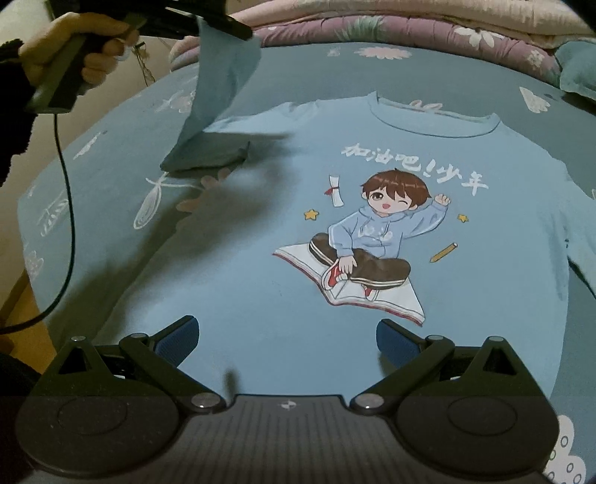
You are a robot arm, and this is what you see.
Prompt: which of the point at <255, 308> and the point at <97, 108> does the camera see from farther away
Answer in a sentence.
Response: As for the point at <255, 308> and the point at <97, 108>, the farther away is the point at <97, 108>.

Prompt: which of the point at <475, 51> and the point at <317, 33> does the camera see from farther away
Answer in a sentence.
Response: As for the point at <475, 51> and the point at <317, 33>, the farther away is the point at <317, 33>.

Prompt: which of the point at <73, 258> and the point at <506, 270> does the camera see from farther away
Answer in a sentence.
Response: As for the point at <73, 258> and the point at <506, 270>, the farther away is the point at <73, 258>.

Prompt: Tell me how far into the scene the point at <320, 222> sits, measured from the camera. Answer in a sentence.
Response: From the viewpoint of this photo, the point at <320, 222> is 24.6 cm away.

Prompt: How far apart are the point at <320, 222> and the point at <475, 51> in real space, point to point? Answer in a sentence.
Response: In the real scene, the point at <320, 222> and the point at <475, 51> are separated by 74.2 cm, point to point.

